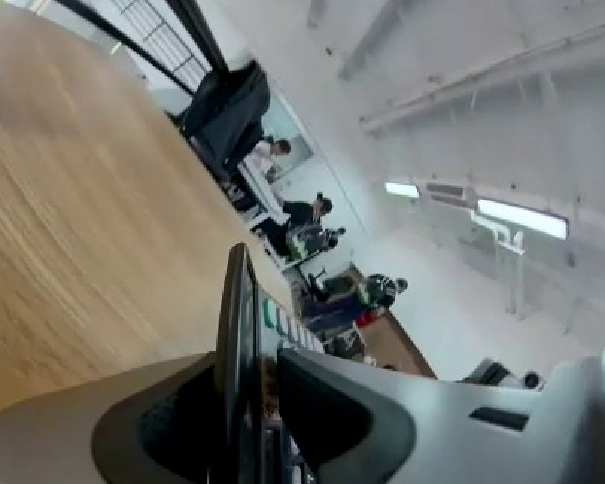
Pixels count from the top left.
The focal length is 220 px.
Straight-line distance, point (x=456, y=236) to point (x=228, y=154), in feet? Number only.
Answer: 14.1
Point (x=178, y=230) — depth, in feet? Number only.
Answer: 0.9
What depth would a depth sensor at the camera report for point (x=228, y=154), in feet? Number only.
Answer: 4.0
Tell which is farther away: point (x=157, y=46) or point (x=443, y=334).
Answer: point (x=157, y=46)
